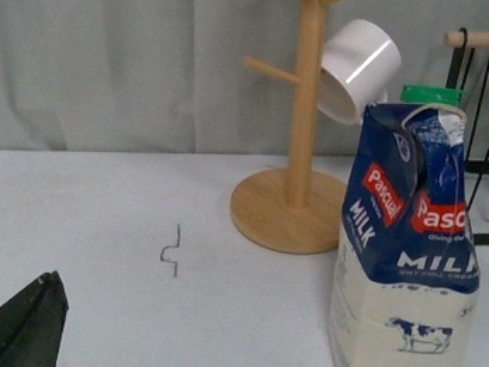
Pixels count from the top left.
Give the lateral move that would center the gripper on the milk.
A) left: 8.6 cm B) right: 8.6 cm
B)
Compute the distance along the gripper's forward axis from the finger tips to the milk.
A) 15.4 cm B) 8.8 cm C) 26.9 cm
A)
